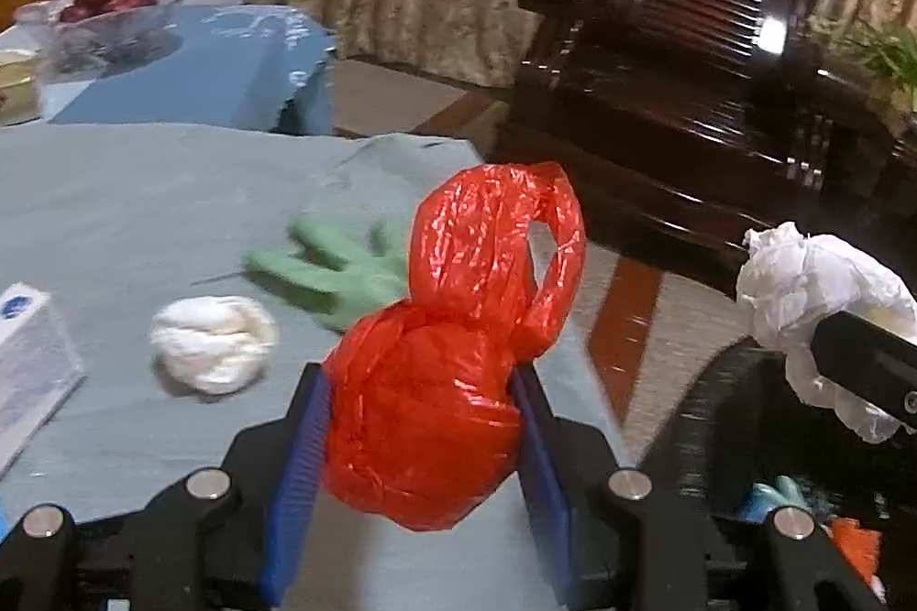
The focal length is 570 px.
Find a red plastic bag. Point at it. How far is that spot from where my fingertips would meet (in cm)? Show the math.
Where the fingertips would meet: pixel (419, 391), depth ≈ 13.1 cm
Red plastic bag: pixel (423, 430), depth ≈ 10.3 cm
Ahead = object depth - fingertip depth = 10.3 - 13.1 = -2.8 cm
Right of the fingertips ≈ 0.1 cm
Down from the fingertips ≈ 0.0 cm
Total distance = √(ahead² + right² + down²) = √((-2.8)² + 0.1² + 0.0²) = 2.8 cm
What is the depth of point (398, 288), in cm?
31.6
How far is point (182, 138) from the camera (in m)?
0.483
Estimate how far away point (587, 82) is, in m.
1.246
